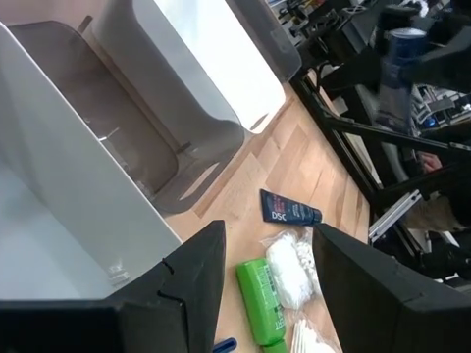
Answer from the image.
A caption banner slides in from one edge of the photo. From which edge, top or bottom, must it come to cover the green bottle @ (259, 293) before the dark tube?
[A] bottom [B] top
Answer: A
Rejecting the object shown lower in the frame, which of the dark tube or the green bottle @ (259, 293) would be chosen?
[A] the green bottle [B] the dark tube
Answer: B
